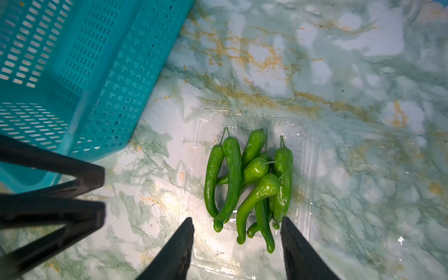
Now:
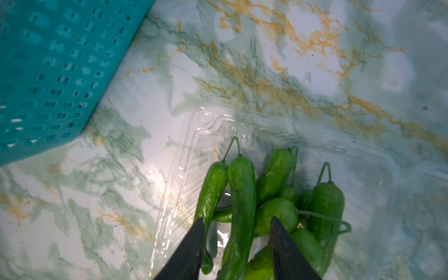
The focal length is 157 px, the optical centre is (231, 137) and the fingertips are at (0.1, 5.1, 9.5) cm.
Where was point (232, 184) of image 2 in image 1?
[226, 153]
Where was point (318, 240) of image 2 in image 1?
[278, 177]
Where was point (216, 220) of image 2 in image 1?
[219, 184]
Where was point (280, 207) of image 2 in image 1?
[256, 161]
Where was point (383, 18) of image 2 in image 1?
[305, 43]
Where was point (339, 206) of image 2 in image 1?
[289, 158]
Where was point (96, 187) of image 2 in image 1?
[138, 180]
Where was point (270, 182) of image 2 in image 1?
[250, 149]
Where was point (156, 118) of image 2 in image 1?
[175, 126]
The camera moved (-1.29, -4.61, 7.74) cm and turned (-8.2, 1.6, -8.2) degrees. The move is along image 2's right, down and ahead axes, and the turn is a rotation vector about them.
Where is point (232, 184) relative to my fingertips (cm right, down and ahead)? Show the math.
In image 1: (226, 153)
Lens distortion: small
Corrected for the turn = (226, 153) rotated by (8.2, -1.6, 8.2) degrees = (221, 129)
Parallax in y = 129 - 184 = -55 px
Pixels from centre = 129 - 137 = -8 px
Depth = (focal length * move down - pixels from centre * move ahead) / parallax = (157 * (-4.61) - (-8) * 7.74) / (-55) = (-723.77 - (-61.92)) / (-55) = -661.85 / (-55) = 12.0 cm
Right of the camera ≈ 0.1 cm
Down from the camera ≈ 3.4 cm
From the fingertips = (right, down, depth) - fingertips = (0.1, 3.4, 12.0) - (0.1, 5.1, 9.5) = (0.0, -1.7, 2.5) cm
Between the fingers? no
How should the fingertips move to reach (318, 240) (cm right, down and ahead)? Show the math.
In image 1: (278, 177)
Lens distortion: small
Corrected for the turn = (278, 177) rotated by (8.2, -1.6, 8.2) degrees = (268, 159)
Parallax in y = 159 - 240 = -81 px
Pixels from centre = 159 - 137 = 22 px
Depth = (focal length * move down - pixels from centre * move ahead) / parallax = (157 * (-4.61) - 22 * 7.74) / (-81) = (-723.77 - 170.28) / (-81) = -894.05 / (-81) = 11.0 cm
Right of the camera ≈ 6.1 cm
Down from the camera ≈ 6.8 cm
From the fingertips = (right, down, depth) - fingertips = (6.1, 6.8, 11.0) - (0.1, 5.1, 9.5) = (6.0, 1.7, 1.5) cm
Between the fingers? no
